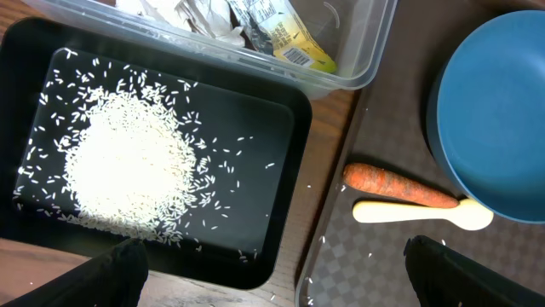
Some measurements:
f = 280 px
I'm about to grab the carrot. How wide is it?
0.021 m
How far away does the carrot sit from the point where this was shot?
0.269 m
